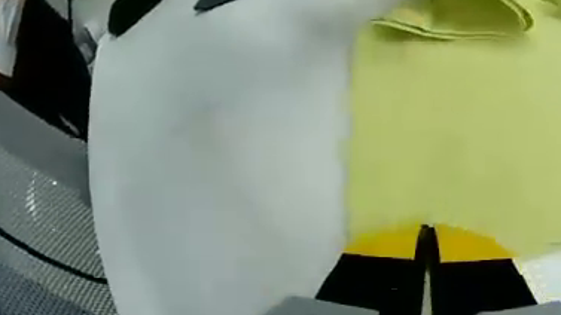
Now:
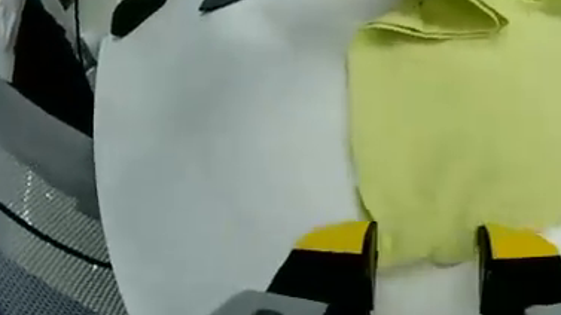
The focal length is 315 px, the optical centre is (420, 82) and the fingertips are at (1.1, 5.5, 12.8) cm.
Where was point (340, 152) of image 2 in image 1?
[340, 157]
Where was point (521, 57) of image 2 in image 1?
[537, 64]
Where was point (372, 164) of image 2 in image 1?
[372, 171]
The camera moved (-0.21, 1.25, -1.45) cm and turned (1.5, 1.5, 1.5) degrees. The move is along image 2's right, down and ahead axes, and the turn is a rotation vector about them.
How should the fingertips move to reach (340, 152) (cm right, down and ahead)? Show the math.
In image 1: (340, 157)
Lens distortion: too large to triangulate
Estimated depth ≈ 15.2 cm
Right of the camera ≈ -4.1 cm
Down from the camera ≈ 3.5 cm
Offset = (right, down, depth) − fingertips = (-4.1, 3.5, 15.2) − (1.1, 5.5, 12.8) = (-5.2, -2.0, 2.4) cm
Between the fingers? no
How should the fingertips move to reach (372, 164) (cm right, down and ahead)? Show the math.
In image 1: (372, 171)
Lens distortion: too large to triangulate
Estimated depth ≈ 14.4 cm
Right of the camera ≈ -2.3 cm
Down from the camera ≈ 3.9 cm
Offset = (right, down, depth) − fingertips = (-2.3, 3.9, 14.4) − (1.1, 5.5, 12.8) = (-3.4, -1.6, 1.6) cm
Between the fingers? no
